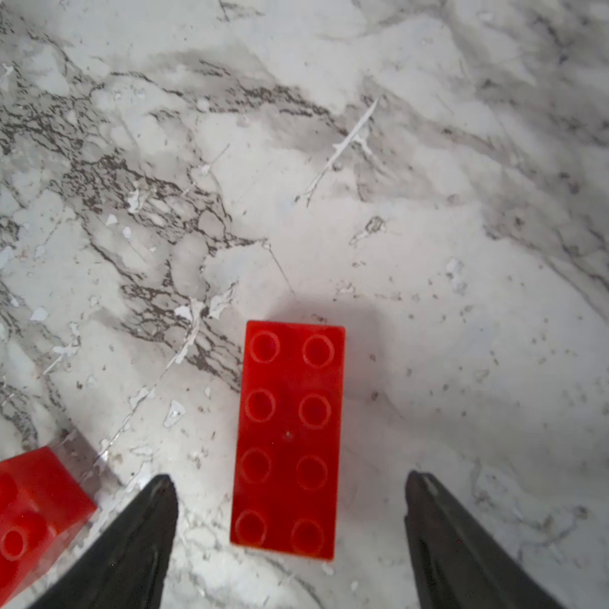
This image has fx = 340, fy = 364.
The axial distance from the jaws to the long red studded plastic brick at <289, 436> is 1.3cm.
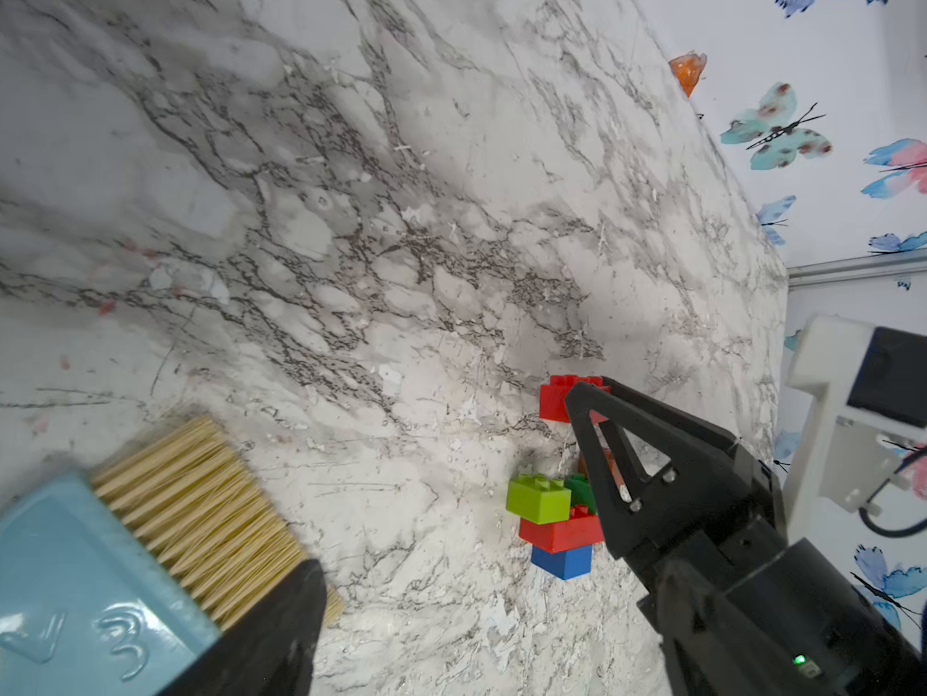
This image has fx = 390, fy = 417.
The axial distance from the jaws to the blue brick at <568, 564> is 11.6cm.
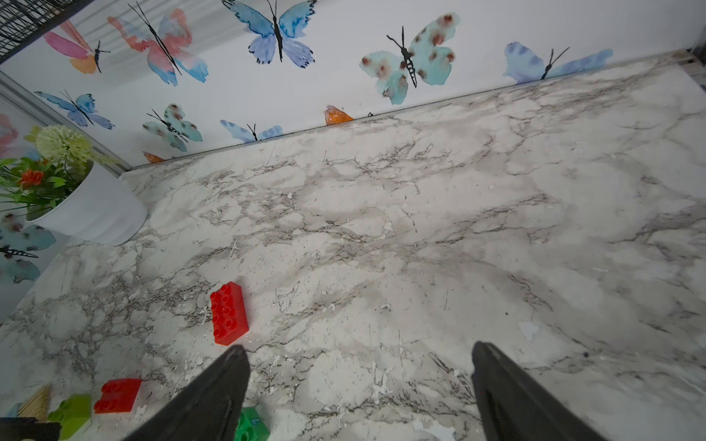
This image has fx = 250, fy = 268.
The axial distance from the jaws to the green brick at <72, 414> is 10.4cm.
